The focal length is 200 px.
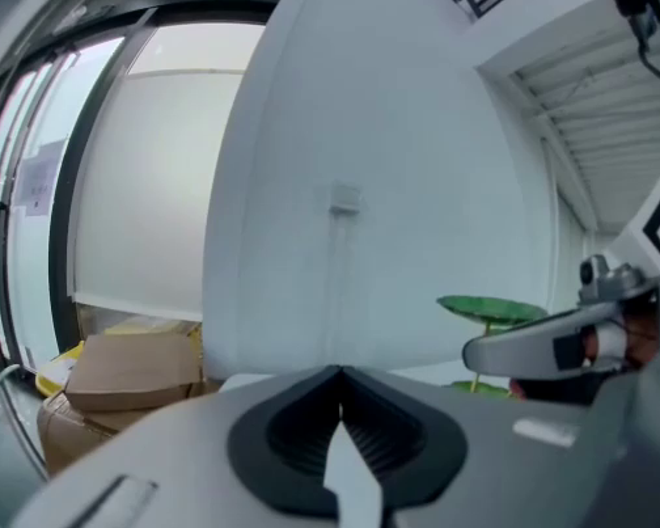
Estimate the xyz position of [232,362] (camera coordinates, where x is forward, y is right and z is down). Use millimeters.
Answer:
(481, -272, 271)

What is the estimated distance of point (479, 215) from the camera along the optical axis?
769mm

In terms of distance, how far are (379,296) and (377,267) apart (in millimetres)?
94

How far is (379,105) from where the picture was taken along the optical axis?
592mm

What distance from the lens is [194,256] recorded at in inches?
28.36

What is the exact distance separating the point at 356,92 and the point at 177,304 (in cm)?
107.3

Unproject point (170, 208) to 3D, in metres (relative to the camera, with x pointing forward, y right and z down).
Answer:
(0.679, -0.657, -0.232)

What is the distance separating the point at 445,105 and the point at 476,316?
3.285 ft

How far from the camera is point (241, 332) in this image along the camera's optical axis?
1.637ft

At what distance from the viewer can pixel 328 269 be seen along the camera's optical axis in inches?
22.43

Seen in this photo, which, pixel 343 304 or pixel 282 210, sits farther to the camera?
pixel 343 304

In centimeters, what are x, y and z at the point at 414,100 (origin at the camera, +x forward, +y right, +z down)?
(63.8, 34.0, -67.4)

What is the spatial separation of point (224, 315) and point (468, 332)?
98.4 centimetres

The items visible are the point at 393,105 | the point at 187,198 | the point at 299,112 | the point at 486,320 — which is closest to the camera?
the point at 486,320

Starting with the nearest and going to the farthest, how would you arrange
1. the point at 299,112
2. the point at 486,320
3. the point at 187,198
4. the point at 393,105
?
the point at 486,320
the point at 299,112
the point at 393,105
the point at 187,198

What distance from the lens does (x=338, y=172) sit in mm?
563

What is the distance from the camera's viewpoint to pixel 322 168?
0.55 meters

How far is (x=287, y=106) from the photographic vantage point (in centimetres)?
50.3

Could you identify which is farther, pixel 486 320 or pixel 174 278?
pixel 174 278

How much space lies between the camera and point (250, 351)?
20.02 inches

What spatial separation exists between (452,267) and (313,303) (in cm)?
57.2

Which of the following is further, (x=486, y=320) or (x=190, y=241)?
(x=190, y=241)

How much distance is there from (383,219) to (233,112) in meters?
0.55
